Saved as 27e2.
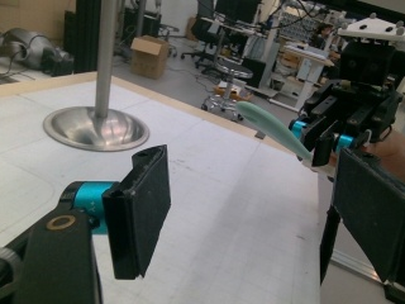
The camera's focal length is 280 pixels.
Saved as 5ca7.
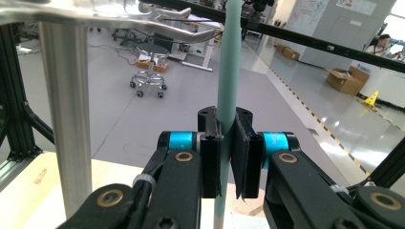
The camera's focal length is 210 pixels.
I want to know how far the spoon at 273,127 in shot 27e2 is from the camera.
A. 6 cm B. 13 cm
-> B
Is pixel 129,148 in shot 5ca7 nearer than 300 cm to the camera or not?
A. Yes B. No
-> A
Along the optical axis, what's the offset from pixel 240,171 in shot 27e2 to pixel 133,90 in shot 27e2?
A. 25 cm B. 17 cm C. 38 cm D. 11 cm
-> A
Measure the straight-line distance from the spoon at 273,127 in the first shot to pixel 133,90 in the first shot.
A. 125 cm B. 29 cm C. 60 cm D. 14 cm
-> C
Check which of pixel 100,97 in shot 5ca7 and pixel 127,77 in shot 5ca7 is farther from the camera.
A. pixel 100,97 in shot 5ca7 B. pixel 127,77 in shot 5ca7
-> B
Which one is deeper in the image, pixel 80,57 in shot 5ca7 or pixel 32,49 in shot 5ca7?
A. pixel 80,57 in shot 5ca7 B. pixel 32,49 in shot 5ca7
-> B
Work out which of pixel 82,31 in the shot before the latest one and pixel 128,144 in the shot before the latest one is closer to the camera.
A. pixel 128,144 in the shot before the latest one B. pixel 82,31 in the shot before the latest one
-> A
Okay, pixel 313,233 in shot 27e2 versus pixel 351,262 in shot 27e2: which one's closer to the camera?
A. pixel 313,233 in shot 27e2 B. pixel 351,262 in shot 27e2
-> A
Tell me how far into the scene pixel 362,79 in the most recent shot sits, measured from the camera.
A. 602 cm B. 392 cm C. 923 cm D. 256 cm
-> B
